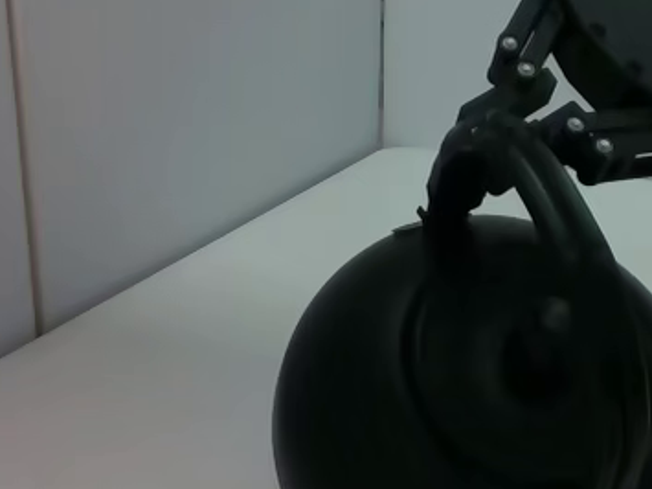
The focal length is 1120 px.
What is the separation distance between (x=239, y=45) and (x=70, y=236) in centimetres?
17.8

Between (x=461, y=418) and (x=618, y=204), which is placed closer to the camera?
(x=461, y=418)

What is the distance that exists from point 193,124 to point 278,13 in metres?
0.111

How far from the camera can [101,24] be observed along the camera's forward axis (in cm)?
58.0

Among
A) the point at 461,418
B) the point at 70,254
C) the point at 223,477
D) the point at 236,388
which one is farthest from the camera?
the point at 70,254

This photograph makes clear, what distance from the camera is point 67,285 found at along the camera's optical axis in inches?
23.38

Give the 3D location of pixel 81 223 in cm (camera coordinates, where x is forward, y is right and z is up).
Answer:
(59.5, -12.6, 1.1)

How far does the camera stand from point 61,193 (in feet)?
1.891

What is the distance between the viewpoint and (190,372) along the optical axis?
53.8 cm

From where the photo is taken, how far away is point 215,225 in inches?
27.86

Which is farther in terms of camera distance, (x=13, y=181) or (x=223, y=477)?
(x=13, y=181)

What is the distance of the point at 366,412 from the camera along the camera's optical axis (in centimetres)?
29.3

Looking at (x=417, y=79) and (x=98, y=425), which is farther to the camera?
(x=417, y=79)

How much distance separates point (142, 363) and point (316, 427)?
26.2cm

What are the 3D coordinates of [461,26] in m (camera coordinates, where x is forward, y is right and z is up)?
(0.850, 0.104, 0.167)

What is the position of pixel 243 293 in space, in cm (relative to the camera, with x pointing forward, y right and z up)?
(62.9, -4.6, -2.7)

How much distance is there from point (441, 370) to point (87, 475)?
21.7 cm

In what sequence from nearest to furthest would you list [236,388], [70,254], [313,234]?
[236,388] < [70,254] < [313,234]

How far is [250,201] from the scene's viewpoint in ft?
2.434

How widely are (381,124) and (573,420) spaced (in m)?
0.644

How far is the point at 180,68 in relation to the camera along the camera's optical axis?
2.119ft

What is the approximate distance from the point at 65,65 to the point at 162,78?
79mm

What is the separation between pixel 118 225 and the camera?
0.622 m
